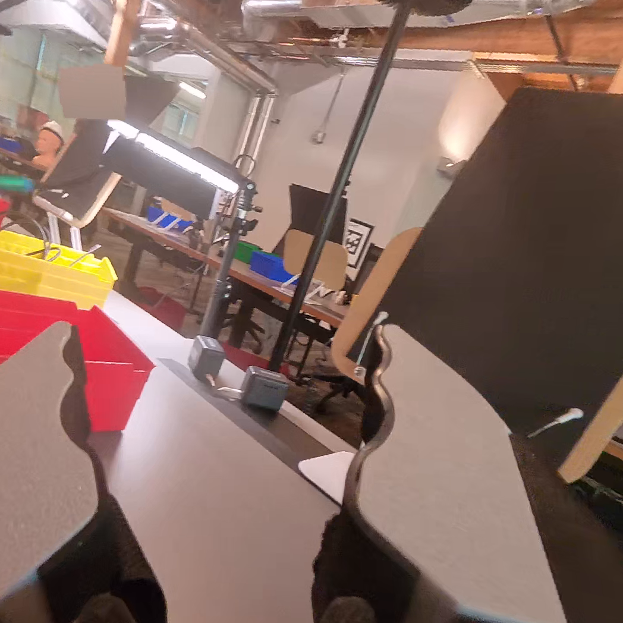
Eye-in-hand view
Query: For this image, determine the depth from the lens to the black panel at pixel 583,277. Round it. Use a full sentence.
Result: The image puts the black panel at pixel 583,277 at a depth of 24 in.
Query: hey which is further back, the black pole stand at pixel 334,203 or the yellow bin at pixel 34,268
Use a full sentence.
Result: Ranking the black pole stand at pixel 334,203 and the yellow bin at pixel 34,268 by depth, the farther comes out as the black pole stand.
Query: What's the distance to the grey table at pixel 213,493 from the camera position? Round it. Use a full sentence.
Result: The image puts the grey table at pixel 213,493 at a depth of 21 in.
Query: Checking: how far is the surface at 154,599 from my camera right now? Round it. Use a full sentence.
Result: From the lens, the surface at 154,599 is about 10 in away.
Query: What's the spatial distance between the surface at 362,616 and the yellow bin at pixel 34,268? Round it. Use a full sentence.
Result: The 3D distance between the surface at 362,616 and the yellow bin at pixel 34,268 comes to 40 in.
